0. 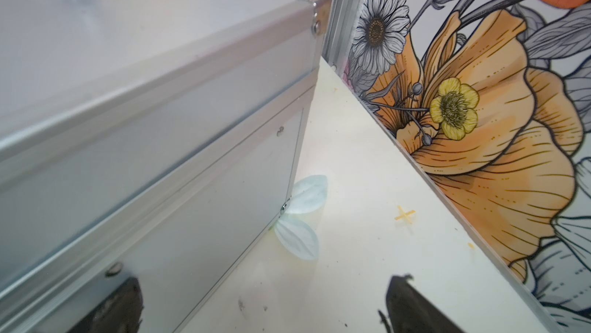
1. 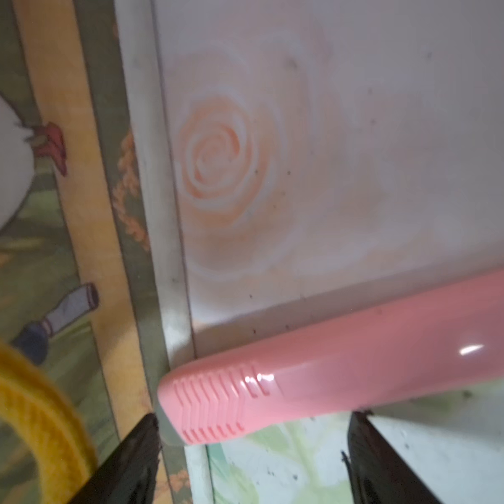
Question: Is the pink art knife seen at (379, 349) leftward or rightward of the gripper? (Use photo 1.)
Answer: right

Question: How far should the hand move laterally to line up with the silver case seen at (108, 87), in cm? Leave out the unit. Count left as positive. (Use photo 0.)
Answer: 4.1

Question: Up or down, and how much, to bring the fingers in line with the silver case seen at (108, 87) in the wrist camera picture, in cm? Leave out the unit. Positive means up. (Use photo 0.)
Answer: 7.2

